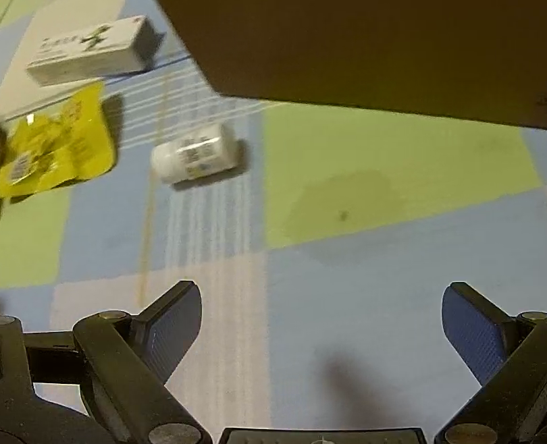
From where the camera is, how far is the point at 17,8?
0.537m

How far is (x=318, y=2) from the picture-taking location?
0.223 metres

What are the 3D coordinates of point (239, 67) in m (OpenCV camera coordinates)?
(-0.022, -0.094, 0.300)

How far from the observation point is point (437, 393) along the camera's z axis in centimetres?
20.6

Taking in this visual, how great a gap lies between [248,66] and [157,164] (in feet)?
0.262

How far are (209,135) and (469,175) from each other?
146mm

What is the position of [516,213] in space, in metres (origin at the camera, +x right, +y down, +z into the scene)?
(0.119, -0.002, 0.230)

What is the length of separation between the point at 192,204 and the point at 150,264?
4.4cm

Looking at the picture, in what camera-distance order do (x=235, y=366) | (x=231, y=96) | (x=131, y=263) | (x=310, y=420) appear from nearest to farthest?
1. (x=310, y=420)
2. (x=235, y=366)
3. (x=131, y=263)
4. (x=231, y=96)

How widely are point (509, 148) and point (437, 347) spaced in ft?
0.370

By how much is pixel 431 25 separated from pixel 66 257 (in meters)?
0.262

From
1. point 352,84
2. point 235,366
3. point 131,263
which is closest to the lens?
point 235,366

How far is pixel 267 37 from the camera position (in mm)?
262

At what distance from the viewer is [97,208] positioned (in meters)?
0.328

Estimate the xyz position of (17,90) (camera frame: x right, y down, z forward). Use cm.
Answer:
(-25.5, -12.3, 44.2)

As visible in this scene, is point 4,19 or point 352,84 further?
point 4,19

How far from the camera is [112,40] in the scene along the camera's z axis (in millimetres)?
372

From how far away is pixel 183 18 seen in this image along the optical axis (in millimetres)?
271

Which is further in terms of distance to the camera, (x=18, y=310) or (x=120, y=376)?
(x=18, y=310)

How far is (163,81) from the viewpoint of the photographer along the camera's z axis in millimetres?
369

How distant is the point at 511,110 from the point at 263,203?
0.145 meters

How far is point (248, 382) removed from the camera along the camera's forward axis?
0.782 feet

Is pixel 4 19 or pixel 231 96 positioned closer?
pixel 231 96
